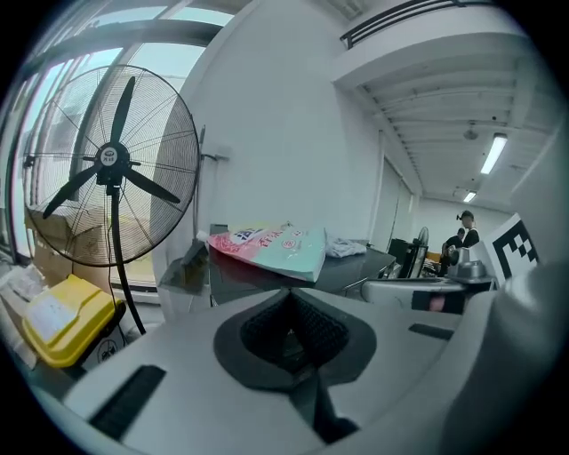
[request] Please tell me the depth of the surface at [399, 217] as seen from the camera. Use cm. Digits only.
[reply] 295.5
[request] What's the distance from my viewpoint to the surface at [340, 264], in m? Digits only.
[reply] 0.307
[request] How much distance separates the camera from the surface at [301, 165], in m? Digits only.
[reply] 0.952
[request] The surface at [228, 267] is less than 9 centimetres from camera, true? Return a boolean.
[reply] false
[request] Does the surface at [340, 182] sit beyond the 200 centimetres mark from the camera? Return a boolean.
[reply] false
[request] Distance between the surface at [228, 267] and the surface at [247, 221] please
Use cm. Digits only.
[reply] 63.7
